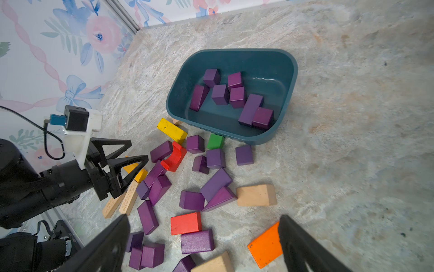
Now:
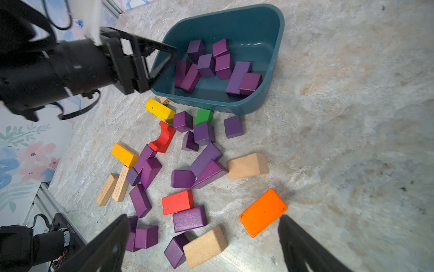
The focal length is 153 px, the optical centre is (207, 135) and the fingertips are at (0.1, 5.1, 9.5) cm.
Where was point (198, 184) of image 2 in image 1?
[208, 208]
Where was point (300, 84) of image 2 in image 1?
[308, 122]
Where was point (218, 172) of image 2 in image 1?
[229, 199]
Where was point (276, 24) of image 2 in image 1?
[289, 68]
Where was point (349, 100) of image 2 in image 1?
[354, 144]
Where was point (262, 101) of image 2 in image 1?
[272, 134]
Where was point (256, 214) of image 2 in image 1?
[264, 246]
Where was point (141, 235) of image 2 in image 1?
[148, 253]
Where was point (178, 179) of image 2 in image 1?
[188, 200]
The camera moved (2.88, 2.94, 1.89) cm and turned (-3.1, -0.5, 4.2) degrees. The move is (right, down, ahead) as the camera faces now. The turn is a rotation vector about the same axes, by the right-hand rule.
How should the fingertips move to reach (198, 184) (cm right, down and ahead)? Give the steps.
In image 1: (208, 208)
Lens distortion: small
With the camera's turn undone = (208, 208) rotated by (3.1, 0.5, -4.2) degrees = (214, 198)
Parallax in x = 214 − 198 = 16 px
Pixels from centre = 214 − 207 = 7 px
Depth = (focal length × move right − pixels from centre × move ahead) ÷ parallax = (153 × 2.88 − 7 × 1.89) ÷ 16 = (440.64 − 13.23) ÷ 16 = 427.41 ÷ 16 = 26.7 cm
Right of the camera ≈ -1.6 cm
Down from the camera ≈ 7.9 cm
Offset = (right, down, depth) − fingertips = (-1.6, 7.9, 26.7) − (0.1, 5.1, 9.5) = (-1.7, 2.8, 17.2) cm
Between the fingers? no
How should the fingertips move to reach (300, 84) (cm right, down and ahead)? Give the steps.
In image 1: (308, 122)
Lens distortion: small, but non-square pixels can throw off triangulation
Depth by eye ≈ 25.3 cm
Right of the camera ≈ 15.5 cm
Down from the camera ≈ -8.0 cm
Offset = (right, down, depth) − fingertips = (15.5, -8.0, 25.3) − (0.1, 5.1, 9.5) = (15.4, -13.1, 15.8) cm
Between the fingers? no
